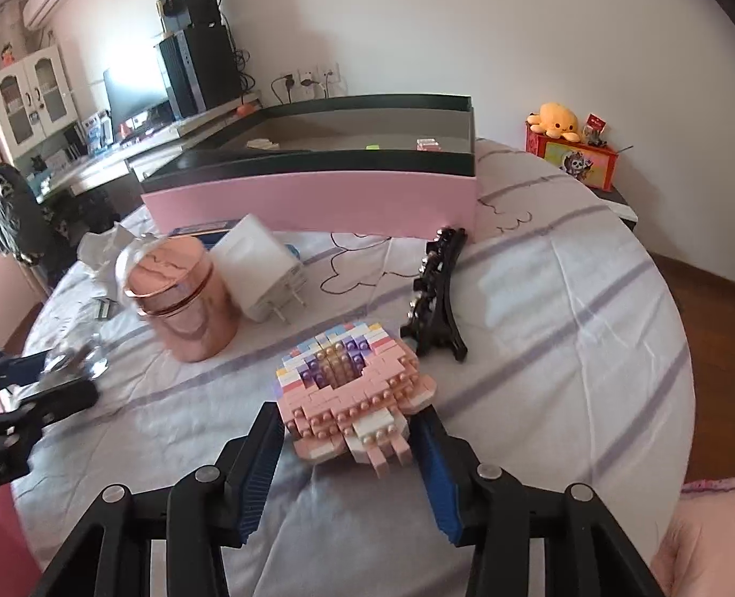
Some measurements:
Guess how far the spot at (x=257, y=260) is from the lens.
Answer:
16 centimeters.
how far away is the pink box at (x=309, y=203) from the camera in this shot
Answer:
21 centimeters.
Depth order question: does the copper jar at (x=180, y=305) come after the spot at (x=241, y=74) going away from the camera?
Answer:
No.
